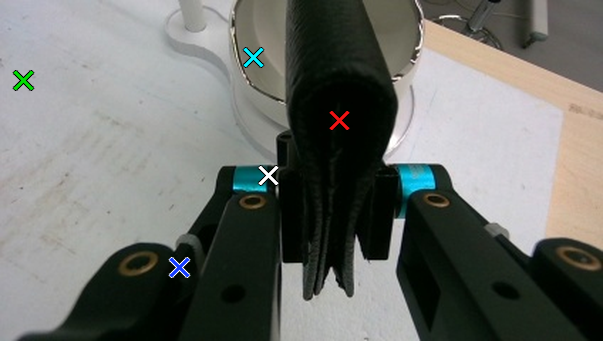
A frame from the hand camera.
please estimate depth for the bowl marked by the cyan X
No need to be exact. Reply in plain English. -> The bowl marked by the cyan X appears at a camera distance of 9 in.
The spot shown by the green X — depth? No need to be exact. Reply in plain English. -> In camera coordinates, the spot shown by the green X has a depth of 11 in.
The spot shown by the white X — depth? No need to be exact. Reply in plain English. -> The z-distance from the camera to the spot shown by the white X is 4 in.
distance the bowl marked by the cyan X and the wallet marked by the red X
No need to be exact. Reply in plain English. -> In the real scene, the bowl marked by the cyan X and the wallet marked by the red X are separated by 7 in, point to point.
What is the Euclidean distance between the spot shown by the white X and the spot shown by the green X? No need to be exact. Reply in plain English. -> A string stretched from the spot shown by the white X to the spot shown by the green X would measure 12 in.
